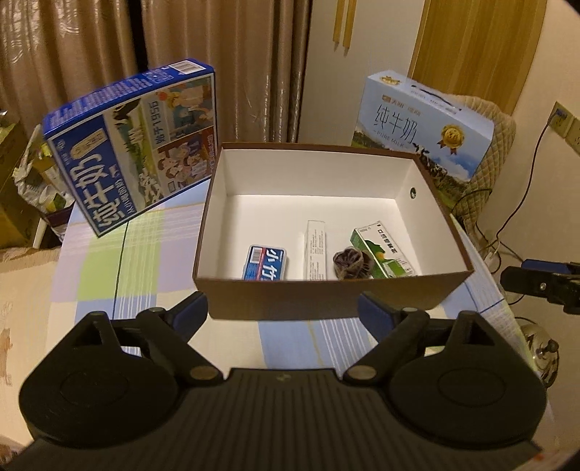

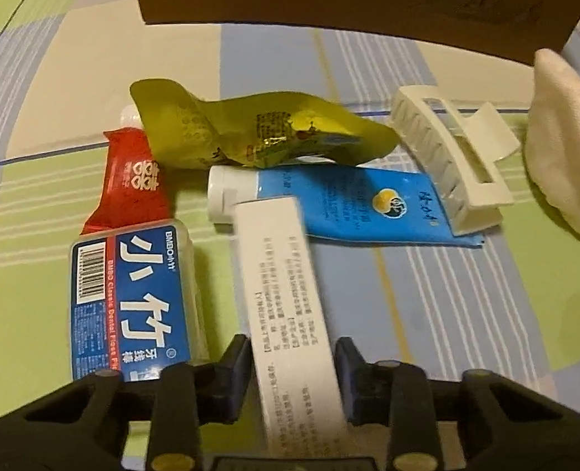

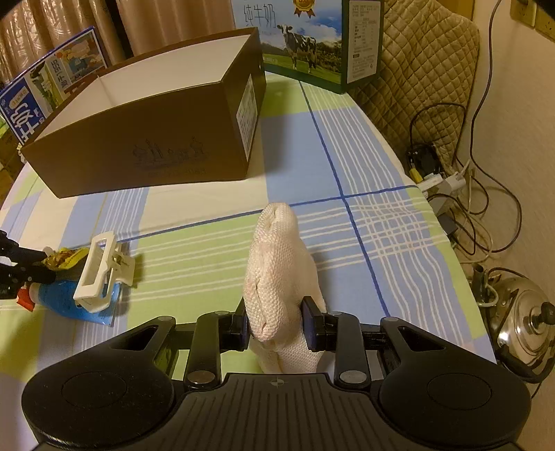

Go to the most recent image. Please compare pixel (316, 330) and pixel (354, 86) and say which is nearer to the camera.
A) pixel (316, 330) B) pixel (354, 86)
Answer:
A
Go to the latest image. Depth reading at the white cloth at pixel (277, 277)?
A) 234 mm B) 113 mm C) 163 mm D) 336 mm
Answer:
B
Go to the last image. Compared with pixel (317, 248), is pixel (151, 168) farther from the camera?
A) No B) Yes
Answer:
B
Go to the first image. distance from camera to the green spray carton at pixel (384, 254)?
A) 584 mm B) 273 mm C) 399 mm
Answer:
C
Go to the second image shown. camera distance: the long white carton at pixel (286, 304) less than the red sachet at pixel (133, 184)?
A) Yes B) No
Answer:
A
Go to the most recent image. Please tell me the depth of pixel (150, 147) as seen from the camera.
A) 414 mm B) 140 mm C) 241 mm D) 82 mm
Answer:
C
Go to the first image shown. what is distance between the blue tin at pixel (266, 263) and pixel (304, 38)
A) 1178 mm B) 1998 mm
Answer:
A
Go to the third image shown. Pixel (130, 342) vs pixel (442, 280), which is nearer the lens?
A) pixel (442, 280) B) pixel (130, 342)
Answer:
B
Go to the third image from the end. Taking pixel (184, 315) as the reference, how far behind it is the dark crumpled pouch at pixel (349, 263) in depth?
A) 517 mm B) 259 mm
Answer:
B
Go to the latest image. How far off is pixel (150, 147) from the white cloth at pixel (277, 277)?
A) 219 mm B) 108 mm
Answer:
A
